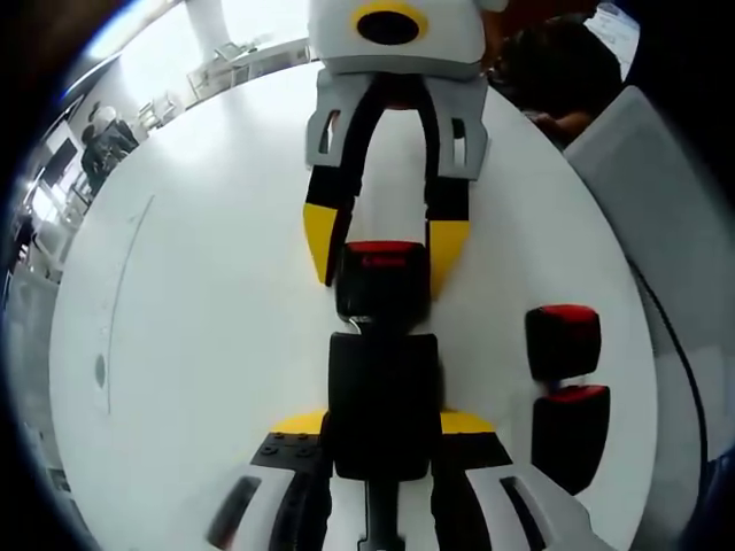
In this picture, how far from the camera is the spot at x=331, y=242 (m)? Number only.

0.135

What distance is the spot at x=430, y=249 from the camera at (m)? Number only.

0.127

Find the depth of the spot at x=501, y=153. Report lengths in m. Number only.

0.206

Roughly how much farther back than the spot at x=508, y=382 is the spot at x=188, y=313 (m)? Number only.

0.020

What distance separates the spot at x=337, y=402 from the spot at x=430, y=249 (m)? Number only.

0.090

